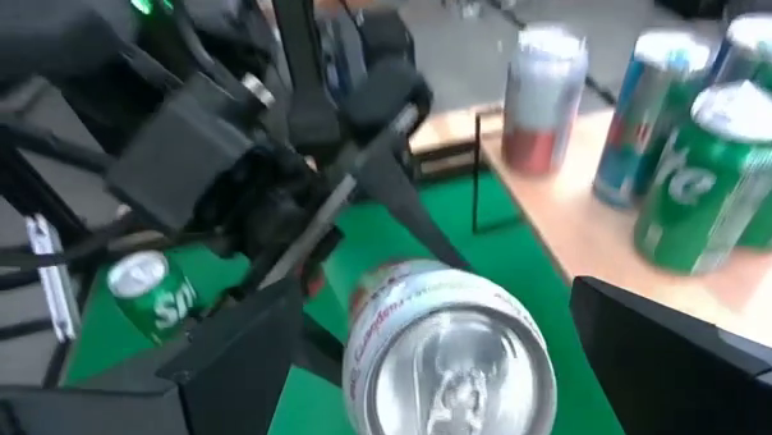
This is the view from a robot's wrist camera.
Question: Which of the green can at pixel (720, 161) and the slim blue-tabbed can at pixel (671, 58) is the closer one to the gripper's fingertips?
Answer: green can

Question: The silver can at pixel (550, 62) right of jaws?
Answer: yep

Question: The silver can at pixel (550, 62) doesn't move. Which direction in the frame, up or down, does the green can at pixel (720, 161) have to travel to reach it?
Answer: up

